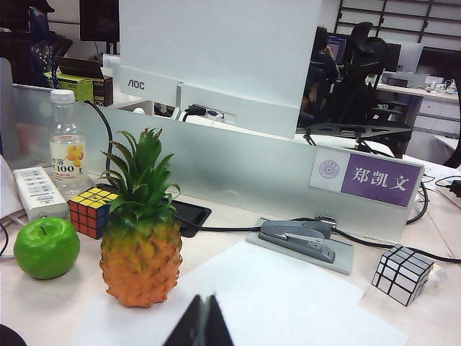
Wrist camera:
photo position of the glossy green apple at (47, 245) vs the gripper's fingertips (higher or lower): higher
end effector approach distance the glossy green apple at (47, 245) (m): 0.243
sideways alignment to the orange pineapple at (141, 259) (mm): left: 104
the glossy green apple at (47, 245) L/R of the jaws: left
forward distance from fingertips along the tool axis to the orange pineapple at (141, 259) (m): 0.209
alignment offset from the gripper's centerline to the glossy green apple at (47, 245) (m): left: 0.236, down: 0.218
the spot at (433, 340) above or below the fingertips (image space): below
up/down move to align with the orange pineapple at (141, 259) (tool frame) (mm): down: 206
